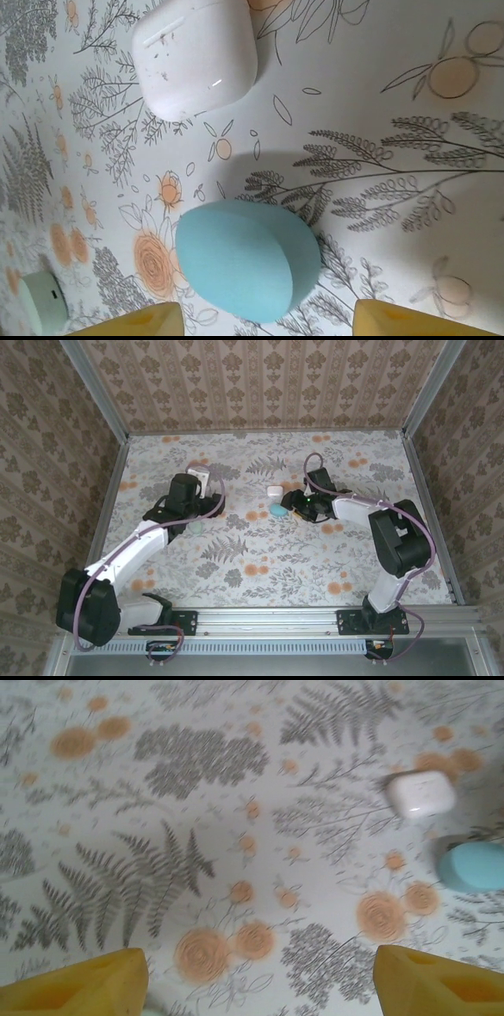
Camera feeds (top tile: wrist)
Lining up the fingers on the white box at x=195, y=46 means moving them 2.5 centimetres to the left and 6.7 centimetres up.
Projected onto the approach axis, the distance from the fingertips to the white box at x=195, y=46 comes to 5.8 centimetres.
